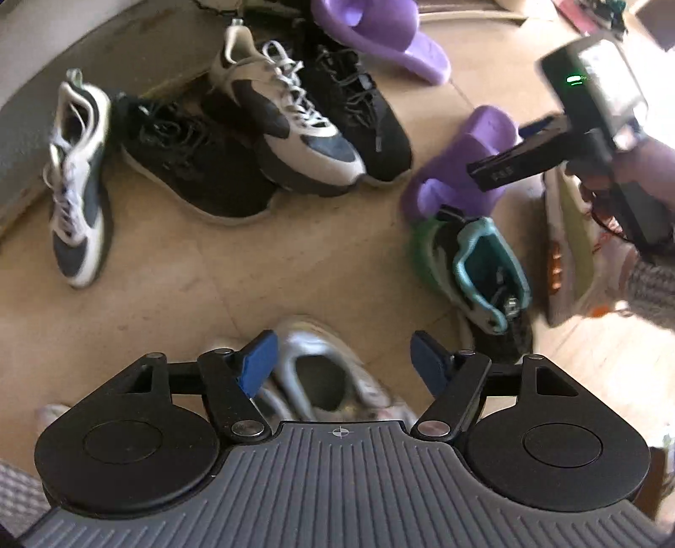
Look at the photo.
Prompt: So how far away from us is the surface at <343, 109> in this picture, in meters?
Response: It's 0.313 meters away.

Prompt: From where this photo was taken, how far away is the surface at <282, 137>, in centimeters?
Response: Roughly 28.6 centimeters from the viewpoint.

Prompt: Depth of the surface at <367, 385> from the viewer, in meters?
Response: About 0.270 meters.

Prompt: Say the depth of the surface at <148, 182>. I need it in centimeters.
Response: Roughly 34.2 centimeters.

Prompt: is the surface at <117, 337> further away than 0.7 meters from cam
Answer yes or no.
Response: no

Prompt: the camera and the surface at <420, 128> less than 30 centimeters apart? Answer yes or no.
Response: no

